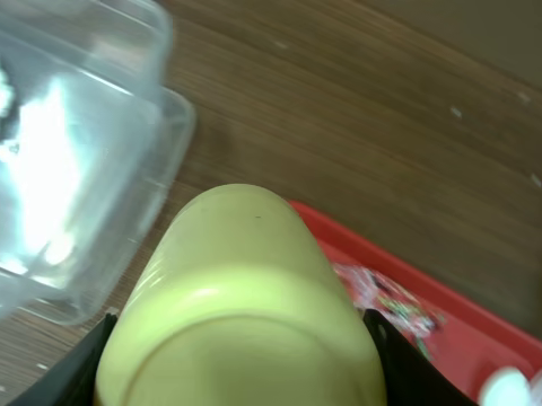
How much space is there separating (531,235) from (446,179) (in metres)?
0.089

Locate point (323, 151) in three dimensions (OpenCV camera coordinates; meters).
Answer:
(0.044, -0.044, 0.315)

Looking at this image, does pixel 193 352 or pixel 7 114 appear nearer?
pixel 193 352

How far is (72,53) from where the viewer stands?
0.283 metres

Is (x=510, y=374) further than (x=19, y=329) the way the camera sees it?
Yes

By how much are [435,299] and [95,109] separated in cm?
30.8

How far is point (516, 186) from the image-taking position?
0.346 m

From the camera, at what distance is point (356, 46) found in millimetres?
348

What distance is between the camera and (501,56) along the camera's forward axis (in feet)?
1.178

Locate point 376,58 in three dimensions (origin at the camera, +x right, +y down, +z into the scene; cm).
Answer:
(9.8, -13.6, 35.0)

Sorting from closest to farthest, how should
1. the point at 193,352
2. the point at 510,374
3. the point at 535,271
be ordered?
the point at 193,352 < the point at 510,374 < the point at 535,271

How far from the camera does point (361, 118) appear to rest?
331 millimetres

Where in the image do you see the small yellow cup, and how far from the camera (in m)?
[239, 305], 0.064 m

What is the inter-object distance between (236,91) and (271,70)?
0.128 ft

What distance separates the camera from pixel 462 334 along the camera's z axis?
0.299m

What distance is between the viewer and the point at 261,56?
325 millimetres

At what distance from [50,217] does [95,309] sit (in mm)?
74

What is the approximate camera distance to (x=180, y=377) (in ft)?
0.212
